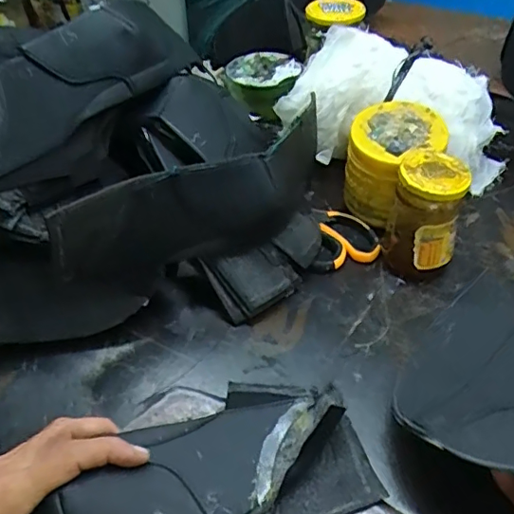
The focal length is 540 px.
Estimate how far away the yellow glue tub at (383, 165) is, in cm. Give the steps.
Edge pixels: (427, 107), (347, 209)
Real span: about 13.3 cm
Span in the image = sqrt((427 - 347)^2 + (209 - 107)^2) = 130 px
Depth = focal length * real span / span in the image = 540 * 13.3 / 130 = 55.2 cm
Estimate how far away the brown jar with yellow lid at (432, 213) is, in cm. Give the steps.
Edge pixels: (440, 152), (409, 279)
Real span: about 11.8 cm
Span in the image = sqrt((440 - 409)^2 + (279 - 152)^2) = 131 px
Depth = focal length * real span / span in the image = 540 * 11.8 / 131 = 48.6 cm
